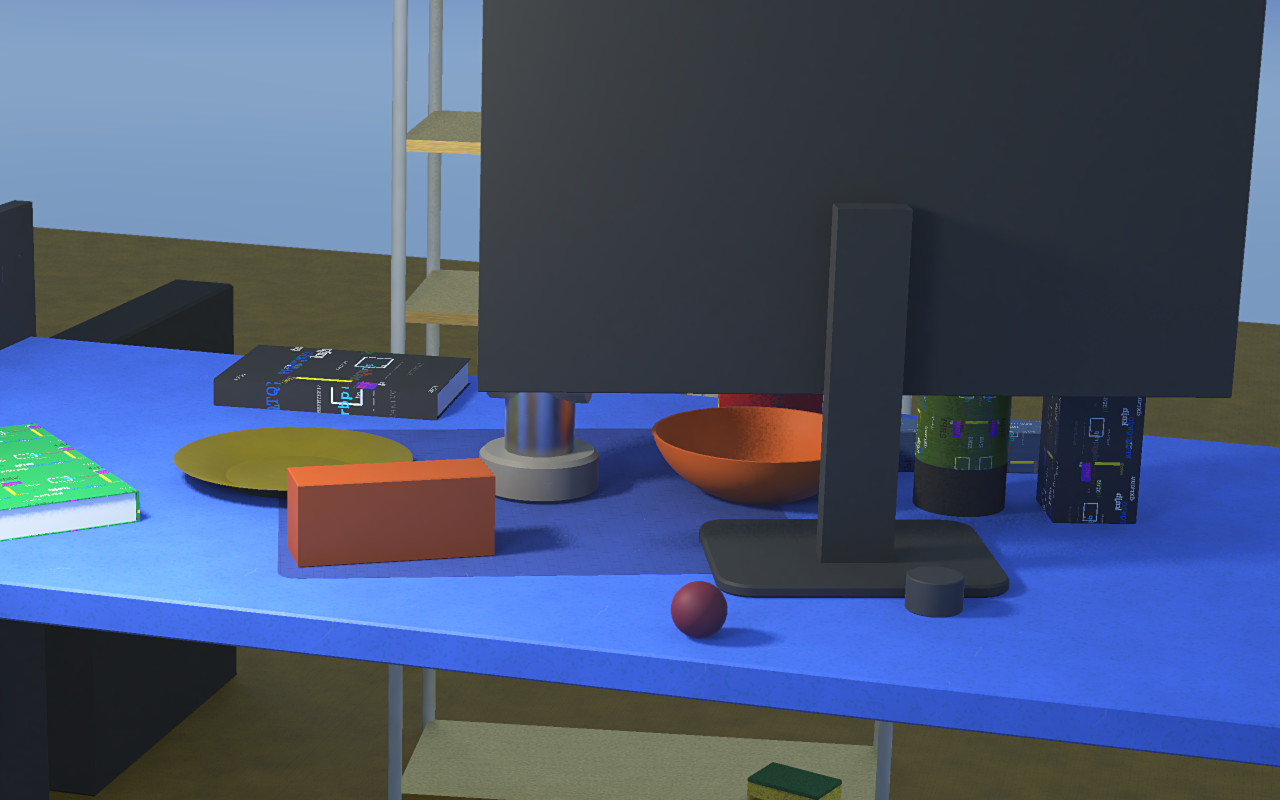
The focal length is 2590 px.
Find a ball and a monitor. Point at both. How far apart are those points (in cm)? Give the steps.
Ball: at (699, 609), depth ≈ 178.8 cm
Monitor: at (864, 226), depth ≈ 189.0 cm
Gap across the image ≈ 29.7 cm
Depth gap = 189.0 − 178.8 = 10.2 cm
Distance = √(gap across the image² + depth gap²) = √(29.7² + 10.2²) = 31.4 cm
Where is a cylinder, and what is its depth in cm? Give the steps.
Pixel: (934, 591)
Opposite edges: (905, 590), (963, 593)
Size in pixels = √((963 − 905)² + (593 − 590)²) = 58 px
True size ≈ 4.2 cm
Depth = focal length × true size ÷ size in pixels = 2590 × 4.2 ÷ 58 = 187.6 cm
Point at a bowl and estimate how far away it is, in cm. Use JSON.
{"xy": [746, 443], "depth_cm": 223.4}
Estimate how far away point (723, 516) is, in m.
2.097
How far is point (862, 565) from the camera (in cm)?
194.9
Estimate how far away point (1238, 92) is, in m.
1.917
